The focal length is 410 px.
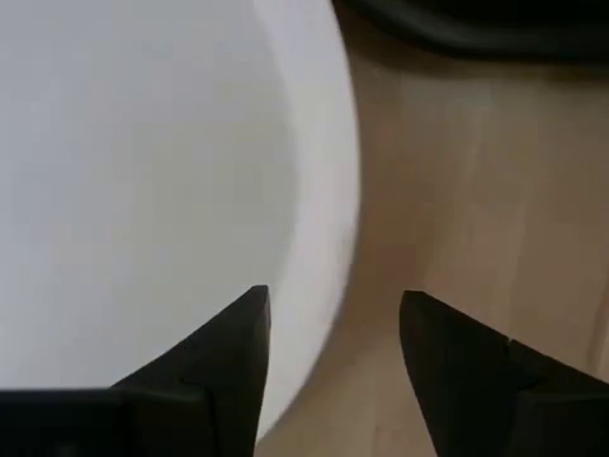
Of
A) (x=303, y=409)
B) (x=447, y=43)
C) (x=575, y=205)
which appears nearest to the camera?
(x=447, y=43)

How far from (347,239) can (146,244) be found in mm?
74

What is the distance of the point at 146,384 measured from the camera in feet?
0.190

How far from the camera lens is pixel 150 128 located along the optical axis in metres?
0.137

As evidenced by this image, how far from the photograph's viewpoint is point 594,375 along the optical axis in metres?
0.154

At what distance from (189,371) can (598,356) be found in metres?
0.157

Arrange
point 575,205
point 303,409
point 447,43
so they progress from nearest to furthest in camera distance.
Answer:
1. point 447,43
2. point 575,205
3. point 303,409

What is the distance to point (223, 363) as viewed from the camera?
6.5 cm

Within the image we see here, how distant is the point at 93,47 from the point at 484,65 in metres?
0.125

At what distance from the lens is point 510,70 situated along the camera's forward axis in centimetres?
12.8

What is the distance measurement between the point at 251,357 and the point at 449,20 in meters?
0.104

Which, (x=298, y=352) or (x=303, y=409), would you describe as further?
(x=303, y=409)

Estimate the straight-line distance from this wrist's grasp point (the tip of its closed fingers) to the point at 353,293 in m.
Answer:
0.042

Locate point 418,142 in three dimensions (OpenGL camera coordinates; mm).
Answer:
(37, 28, -135)

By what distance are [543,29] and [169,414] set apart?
0.430ft

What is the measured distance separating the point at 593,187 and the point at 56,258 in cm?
19.1

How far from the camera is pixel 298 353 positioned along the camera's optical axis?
0.135m

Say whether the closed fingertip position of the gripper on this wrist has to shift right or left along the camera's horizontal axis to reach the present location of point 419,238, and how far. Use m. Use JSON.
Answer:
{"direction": "right", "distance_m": 0.032}

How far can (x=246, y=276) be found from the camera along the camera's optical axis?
14.8cm

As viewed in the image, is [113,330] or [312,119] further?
[113,330]

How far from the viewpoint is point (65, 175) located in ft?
0.468

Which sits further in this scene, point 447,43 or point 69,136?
point 69,136

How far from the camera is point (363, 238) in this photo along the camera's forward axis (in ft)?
0.474

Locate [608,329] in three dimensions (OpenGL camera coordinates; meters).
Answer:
(0.110, -0.037, -0.149)

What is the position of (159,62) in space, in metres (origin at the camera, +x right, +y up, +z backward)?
(-0.047, 0.054, -0.132)

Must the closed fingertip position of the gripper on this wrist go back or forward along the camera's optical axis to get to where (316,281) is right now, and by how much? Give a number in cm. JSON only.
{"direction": "forward", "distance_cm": 2.3}

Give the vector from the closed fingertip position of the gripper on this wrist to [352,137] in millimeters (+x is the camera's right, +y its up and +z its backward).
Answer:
(5, 46, -6)
